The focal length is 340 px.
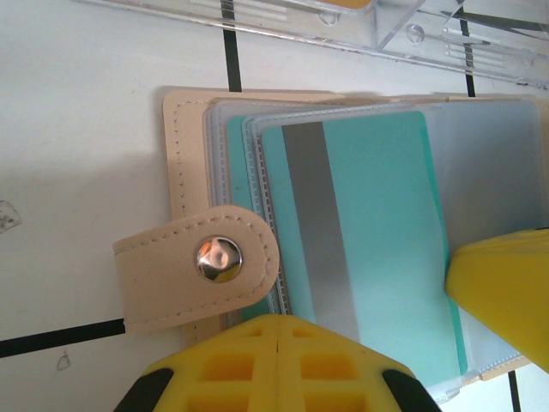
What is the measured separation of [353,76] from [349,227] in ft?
0.179

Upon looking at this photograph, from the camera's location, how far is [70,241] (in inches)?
3.37

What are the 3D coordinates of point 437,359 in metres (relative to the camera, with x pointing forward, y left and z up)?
(0.107, -0.052, -0.048)

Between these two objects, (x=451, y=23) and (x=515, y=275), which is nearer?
(x=515, y=275)

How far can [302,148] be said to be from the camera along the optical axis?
101 mm

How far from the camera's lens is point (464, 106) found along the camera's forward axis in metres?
0.127

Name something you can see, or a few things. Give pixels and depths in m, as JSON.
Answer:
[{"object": "tan cover", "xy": [182, 172], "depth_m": 0.096}, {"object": "teal card", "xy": [382, 240], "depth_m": 0.105}, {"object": "shiny metal snap", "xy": [216, 257], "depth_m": 0.070}]

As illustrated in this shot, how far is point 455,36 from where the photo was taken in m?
0.137

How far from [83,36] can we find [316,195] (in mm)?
77

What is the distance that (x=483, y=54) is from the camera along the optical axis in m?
0.141

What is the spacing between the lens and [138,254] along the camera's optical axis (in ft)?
0.237

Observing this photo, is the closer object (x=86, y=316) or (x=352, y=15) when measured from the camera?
(x=86, y=316)

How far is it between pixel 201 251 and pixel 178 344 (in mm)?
37

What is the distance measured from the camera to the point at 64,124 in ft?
0.287

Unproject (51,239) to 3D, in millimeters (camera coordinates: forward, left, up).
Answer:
(84, 56, -8)

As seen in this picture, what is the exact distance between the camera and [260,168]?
9.5 centimetres

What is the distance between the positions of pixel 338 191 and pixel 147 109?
2.36 inches

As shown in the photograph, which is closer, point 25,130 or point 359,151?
point 25,130
